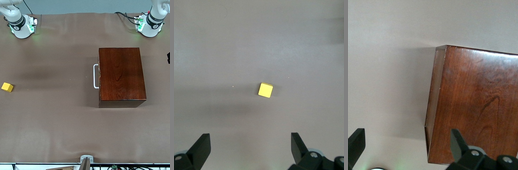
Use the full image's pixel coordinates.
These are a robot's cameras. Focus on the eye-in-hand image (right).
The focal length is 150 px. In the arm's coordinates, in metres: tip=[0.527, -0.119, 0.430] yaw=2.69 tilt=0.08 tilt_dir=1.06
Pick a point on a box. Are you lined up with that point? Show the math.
Box: pixel (483, 102)
Spot straight below the gripper: (414, 79)
Gap right in the image: about 0.191 m
Gap up in the image: about -0.036 m
Image right, in the arm's axes = (cos(yaw), sin(yaw)) = (cos(2.69), sin(2.69)) = (-0.900, 0.436)
Image up, in the arm's axes = (-sin(yaw), cos(yaw)) = (-0.436, -0.900)
Move = gap right * image right + gap up * image up = 0.191 * (-0.900, 0.436) + (-0.036) * (-0.436, -0.900) = (-0.156, 0.116) m
Target = tip + move = (0.527, -0.119) + (-0.156, 0.116) = (0.371, -0.003) m
Distance to move = sqrt((-0.156)^2 + 0.116^2) = 0.194 m
Lined up (within 0.02 m)? 0.194 >= 0.02, so no
